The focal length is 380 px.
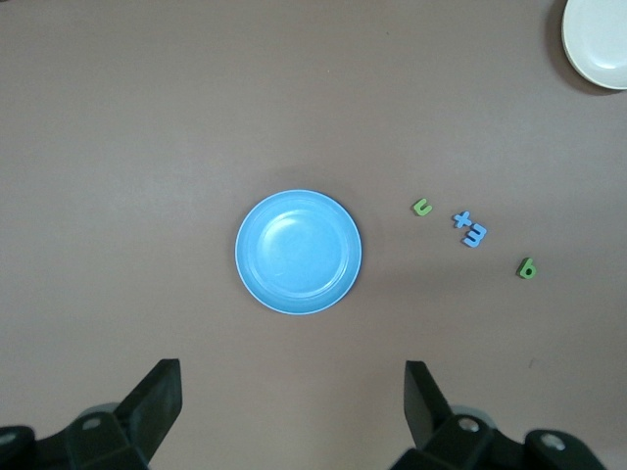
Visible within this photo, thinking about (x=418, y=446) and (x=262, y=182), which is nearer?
(x=418, y=446)

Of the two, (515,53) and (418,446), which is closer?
(418,446)

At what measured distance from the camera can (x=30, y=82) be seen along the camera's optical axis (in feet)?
1.932

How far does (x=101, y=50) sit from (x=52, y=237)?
0.308m

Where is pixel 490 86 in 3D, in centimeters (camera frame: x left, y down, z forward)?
(-28.1, -24.7, 60.9)

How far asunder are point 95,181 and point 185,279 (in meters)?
0.212

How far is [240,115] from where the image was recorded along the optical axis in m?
0.603

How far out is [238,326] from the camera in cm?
63.4

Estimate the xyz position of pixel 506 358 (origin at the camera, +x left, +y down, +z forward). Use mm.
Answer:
(-328, 206, 650)

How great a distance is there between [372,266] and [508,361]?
0.292m

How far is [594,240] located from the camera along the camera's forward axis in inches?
25.07

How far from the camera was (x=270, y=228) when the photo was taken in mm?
616

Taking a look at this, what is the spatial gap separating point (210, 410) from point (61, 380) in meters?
0.255

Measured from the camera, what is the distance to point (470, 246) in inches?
24.84

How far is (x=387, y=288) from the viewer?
0.634 meters

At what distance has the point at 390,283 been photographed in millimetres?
633

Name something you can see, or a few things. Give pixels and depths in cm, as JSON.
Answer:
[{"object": "blue plate", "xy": [299, 252], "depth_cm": 62.2}]
